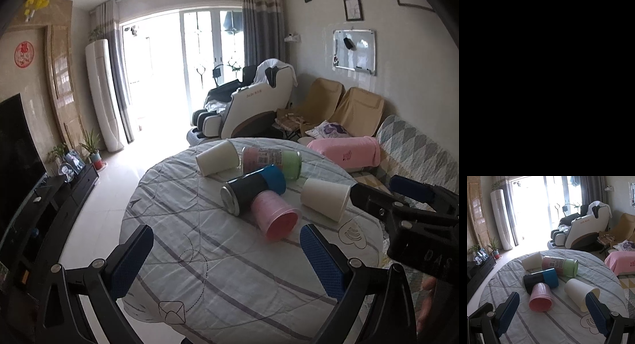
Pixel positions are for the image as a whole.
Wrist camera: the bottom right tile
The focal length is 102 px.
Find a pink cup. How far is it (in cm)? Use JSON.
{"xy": [541, 297], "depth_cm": 24.1}
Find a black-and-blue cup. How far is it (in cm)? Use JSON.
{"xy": [541, 279], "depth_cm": 30.9}
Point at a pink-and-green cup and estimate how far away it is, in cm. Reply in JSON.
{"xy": [560, 265], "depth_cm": 35.7}
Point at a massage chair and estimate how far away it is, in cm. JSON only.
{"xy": [580, 231], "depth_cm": 165.0}
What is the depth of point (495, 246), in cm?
225.1
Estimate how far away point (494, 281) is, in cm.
40.0
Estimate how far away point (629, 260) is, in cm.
70.3
